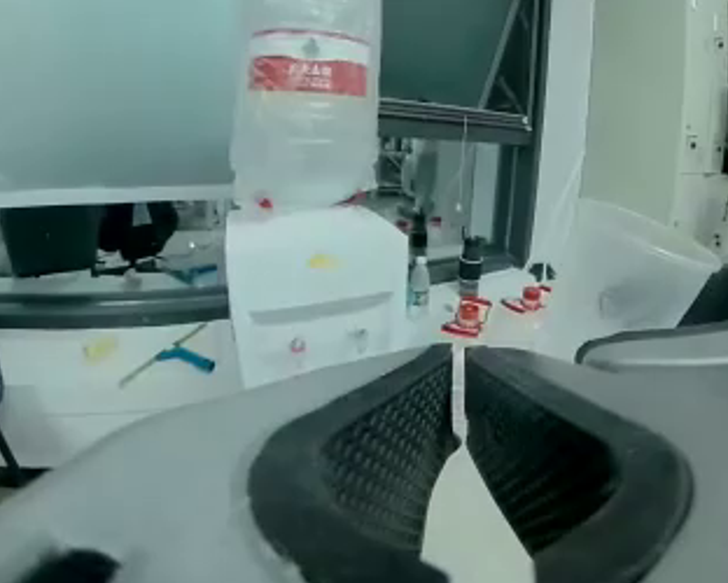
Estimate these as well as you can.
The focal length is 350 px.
[request] delta depth the point at (197, 127) vs the point at (379, 218)? No need to be exact.
[reply] Roughly 33 cm.
[request] Estimate the camera's range to the point at (638, 5). No need to be exact.
[reply] Roughly 72 cm.
[request] How far apart, point to point, are the point at (638, 5) and the point at (297, 301)? No need to be exact.
[reply] Roughly 147 cm.
[request] Could you figure out which of the point at (533, 31) and the point at (556, 369) is farther away?
[reply] The point at (533, 31).
[request] Depth of the point at (297, 301) from the viewer? No need to be exact.
[reply] Roughly 59 cm.
[request] In the actual world, the point at (197, 127) is how far from the point at (684, 129)? No need to be exact.
[reply] Roughly 162 cm.
[request] How far are the point at (379, 218) and the point at (533, 31) from each other? No need to be exact.
[reply] Roughly 129 cm.
